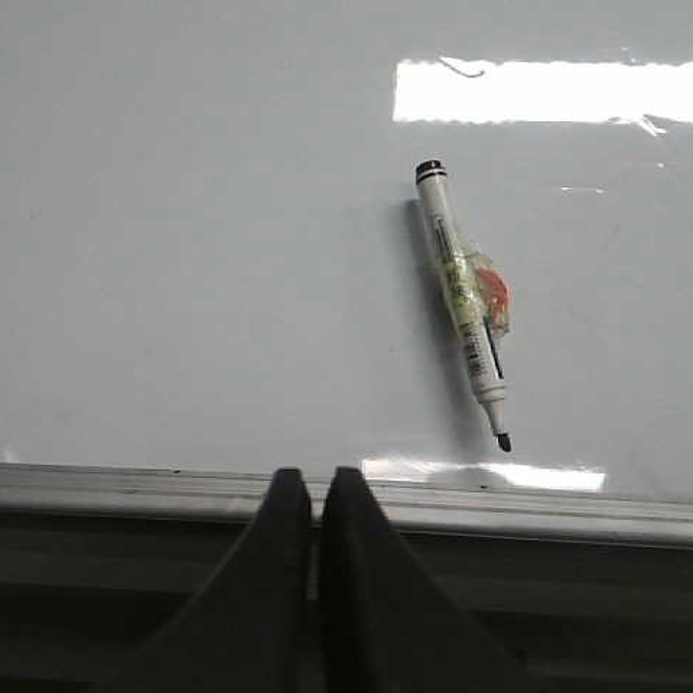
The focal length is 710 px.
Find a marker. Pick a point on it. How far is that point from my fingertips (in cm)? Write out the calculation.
Where the fingertips would meet: pixel (317, 520), depth ≈ 11.6 cm
Marker: pixel (452, 253), depth ≈ 32.0 cm
Ahead = object depth - fingertip depth = 32.0 - 11.6 = 20.4 cm
Right of the fingertips ≈ 6.0 cm
Down from the fingertips ≈ -6.2 cm
Total distance = sqrt(ahead^2 + right^2 + down^2) = sqrt(20.4^2 + 6.0^2 + (-6.2)^2) = 22.1 cm
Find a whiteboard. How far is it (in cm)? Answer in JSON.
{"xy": [140, 246], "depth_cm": 34.7}
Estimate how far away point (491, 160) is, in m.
0.360
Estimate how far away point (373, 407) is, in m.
0.328
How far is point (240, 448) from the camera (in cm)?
32.3
